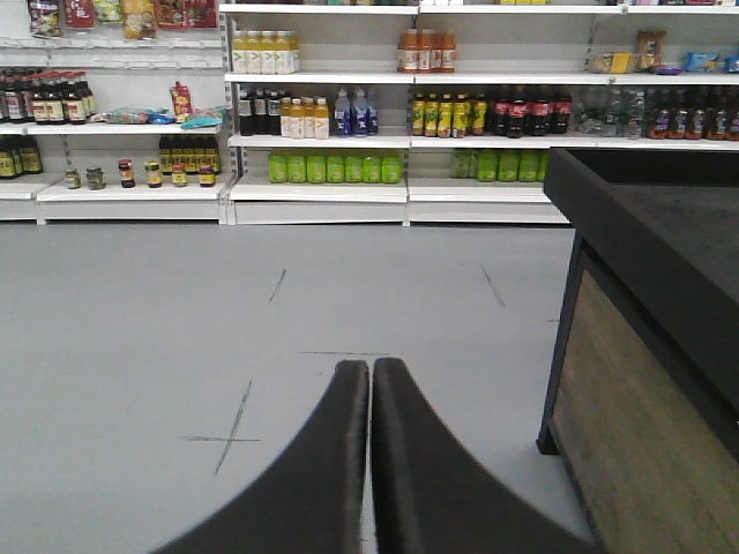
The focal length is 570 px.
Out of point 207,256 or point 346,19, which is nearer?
point 207,256

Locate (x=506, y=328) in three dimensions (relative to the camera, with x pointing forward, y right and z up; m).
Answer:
(1.949, 0.480, -0.237)

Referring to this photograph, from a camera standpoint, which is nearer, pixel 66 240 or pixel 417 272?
pixel 417 272

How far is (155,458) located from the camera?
4.551 feet

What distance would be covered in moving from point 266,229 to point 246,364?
1155mm

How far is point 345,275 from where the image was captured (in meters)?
2.332

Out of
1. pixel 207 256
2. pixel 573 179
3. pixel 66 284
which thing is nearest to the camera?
pixel 573 179

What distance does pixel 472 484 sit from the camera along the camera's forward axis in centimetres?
7.4

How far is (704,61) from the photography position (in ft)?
9.093

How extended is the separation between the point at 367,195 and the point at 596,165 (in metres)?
1.713

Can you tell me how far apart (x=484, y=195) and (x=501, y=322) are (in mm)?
991

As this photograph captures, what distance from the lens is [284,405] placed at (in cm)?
157.3

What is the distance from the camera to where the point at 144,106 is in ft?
9.993

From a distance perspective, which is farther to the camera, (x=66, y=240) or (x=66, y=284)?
(x=66, y=240)

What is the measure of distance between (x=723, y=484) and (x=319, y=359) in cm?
122.7

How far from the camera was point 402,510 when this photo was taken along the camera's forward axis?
0.068 meters

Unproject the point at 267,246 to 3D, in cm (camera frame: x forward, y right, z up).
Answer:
(260.6, -44.8, 5.8)

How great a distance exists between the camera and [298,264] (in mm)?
2425

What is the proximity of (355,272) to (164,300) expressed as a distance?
2.436 feet

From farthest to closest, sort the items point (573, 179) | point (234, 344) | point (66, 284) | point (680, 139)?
point (680, 139) → point (66, 284) → point (234, 344) → point (573, 179)

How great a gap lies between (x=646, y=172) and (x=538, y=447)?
704 mm

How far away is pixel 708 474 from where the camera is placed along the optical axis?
73.0cm

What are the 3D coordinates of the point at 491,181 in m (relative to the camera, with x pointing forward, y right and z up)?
(2.998, 0.659, 0.406)
